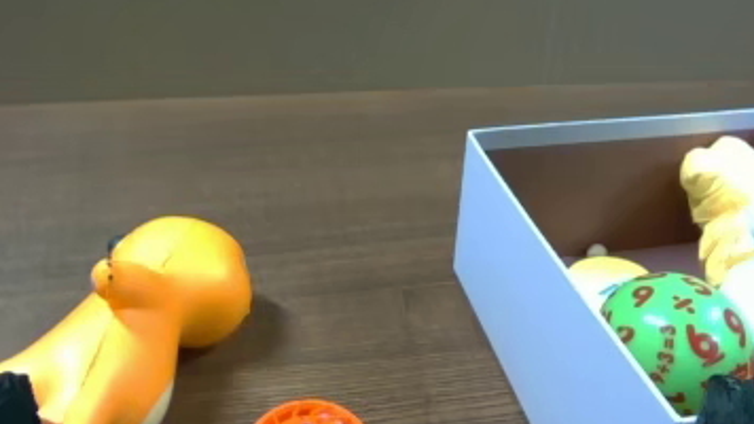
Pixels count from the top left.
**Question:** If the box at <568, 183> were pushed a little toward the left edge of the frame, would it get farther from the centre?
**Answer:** No.

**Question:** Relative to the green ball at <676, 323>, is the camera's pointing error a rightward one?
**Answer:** No.

